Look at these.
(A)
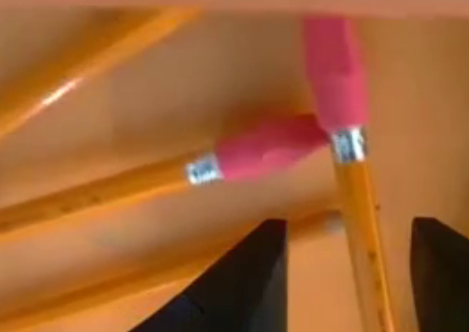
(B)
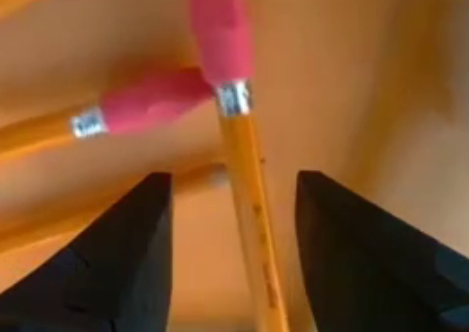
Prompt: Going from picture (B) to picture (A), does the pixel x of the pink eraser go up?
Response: yes

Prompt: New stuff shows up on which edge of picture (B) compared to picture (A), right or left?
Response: right

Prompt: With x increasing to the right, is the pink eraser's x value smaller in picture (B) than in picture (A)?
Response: yes

